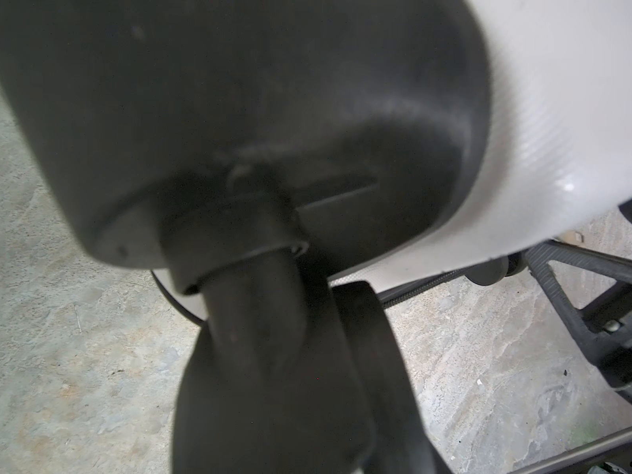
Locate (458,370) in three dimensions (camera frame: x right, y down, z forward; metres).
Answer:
(0.165, 0.145, 0.297)

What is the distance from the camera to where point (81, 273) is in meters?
0.235

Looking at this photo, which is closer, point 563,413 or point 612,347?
point 612,347

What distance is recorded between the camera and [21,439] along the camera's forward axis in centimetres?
21.0

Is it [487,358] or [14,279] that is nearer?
[14,279]

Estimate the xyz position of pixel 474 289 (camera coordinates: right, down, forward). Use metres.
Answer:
(0.192, 0.060, 0.315)

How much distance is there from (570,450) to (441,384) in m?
0.202

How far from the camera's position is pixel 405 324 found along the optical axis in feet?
0.953

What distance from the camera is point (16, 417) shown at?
0.212m

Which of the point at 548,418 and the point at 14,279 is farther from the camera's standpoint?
the point at 548,418

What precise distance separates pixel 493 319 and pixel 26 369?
1.533 ft

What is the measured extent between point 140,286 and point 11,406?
0.416 ft

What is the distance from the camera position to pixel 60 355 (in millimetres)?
223

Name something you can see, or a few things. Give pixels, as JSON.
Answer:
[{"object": "double wheel", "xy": [274, 390]}]

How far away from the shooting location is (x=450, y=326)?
0.302 m

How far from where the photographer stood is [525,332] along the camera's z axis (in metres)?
0.323

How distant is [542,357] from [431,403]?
165 millimetres

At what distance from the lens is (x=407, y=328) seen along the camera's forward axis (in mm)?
291
